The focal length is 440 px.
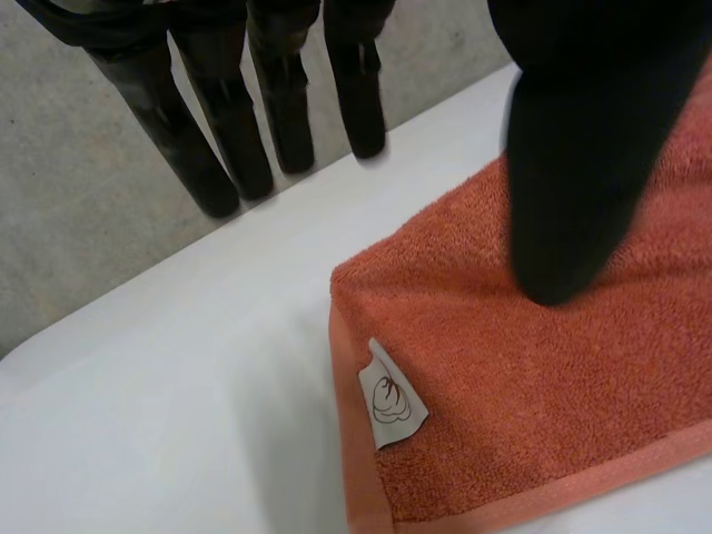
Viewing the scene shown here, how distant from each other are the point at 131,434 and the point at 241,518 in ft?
0.426

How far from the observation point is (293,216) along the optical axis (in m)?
0.512

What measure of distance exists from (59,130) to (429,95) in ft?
1.658

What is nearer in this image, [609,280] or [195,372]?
[609,280]

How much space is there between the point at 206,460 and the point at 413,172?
34.1 centimetres

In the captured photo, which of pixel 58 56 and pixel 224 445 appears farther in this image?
pixel 58 56

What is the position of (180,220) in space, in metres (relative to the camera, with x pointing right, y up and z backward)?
(-0.240, 0.068, -0.594)

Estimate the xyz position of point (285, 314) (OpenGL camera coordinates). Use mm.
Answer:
(-54, -33, -328)

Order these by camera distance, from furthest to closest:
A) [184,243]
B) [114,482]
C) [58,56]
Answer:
[184,243] > [58,56] > [114,482]

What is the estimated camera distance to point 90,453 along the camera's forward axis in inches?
11.39

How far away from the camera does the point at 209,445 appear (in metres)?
0.247

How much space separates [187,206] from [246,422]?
1.370 ft

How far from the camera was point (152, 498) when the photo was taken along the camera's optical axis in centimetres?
23.2

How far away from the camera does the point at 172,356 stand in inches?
13.71

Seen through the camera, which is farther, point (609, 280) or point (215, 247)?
point (215, 247)

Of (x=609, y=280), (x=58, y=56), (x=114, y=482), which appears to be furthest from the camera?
(x=58, y=56)

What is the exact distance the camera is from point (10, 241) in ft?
1.715

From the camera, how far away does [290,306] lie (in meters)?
0.334

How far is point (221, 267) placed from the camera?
1.543ft

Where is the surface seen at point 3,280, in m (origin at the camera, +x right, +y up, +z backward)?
(-0.436, -0.013, -0.534)

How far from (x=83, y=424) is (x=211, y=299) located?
0.140 meters

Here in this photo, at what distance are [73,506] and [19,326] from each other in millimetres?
410

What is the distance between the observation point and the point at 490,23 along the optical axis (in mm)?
681
